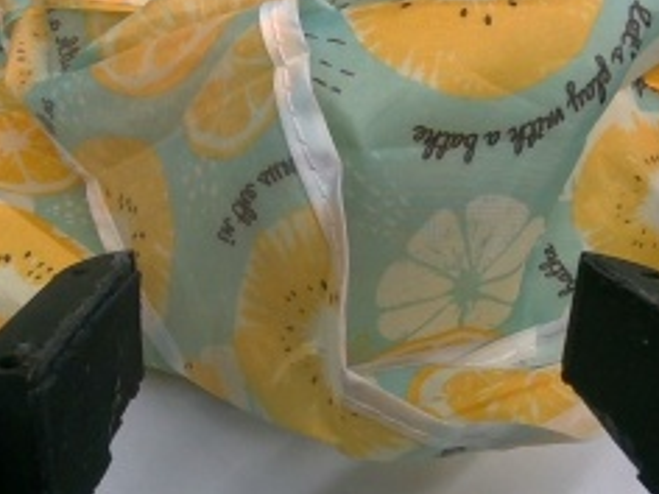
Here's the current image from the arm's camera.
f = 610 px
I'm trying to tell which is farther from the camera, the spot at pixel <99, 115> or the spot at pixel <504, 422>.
the spot at pixel <99, 115>
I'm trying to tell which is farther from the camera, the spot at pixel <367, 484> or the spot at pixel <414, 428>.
the spot at pixel <367, 484>
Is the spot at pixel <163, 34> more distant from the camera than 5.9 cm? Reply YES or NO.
YES
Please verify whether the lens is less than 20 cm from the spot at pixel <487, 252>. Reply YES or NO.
YES
